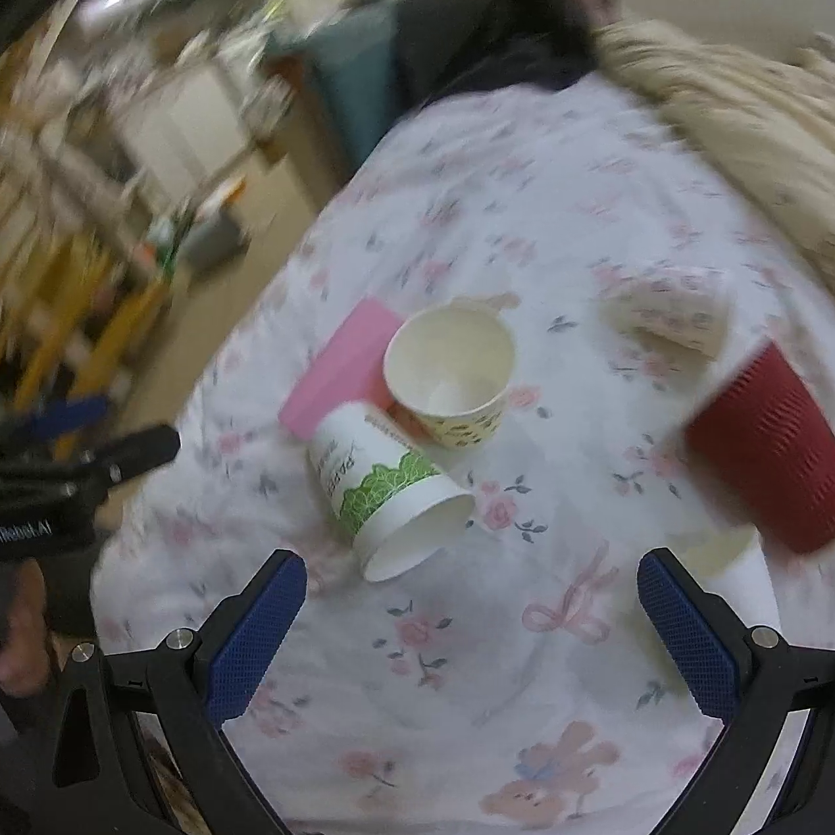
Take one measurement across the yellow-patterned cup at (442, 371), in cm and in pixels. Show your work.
Real size ≈ 6.6 cm
Edges: (385, 358), (507, 387)
Size in the image = √((507 - 385)² + (387 - 358)²) = 125 px
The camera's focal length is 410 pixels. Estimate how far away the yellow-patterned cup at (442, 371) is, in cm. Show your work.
Distance from the camera = focal length · real size / size in the image = 410 · 6.6 / 125 = 21.6 cm
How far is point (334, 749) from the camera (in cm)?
18.2
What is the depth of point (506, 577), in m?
0.222
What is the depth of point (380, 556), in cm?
23.3
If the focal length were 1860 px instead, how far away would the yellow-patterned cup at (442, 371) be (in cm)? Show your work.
Distance from the camera = focal length · real size / size in the image = 1860 · 6.6 / 125 = 98.2 cm
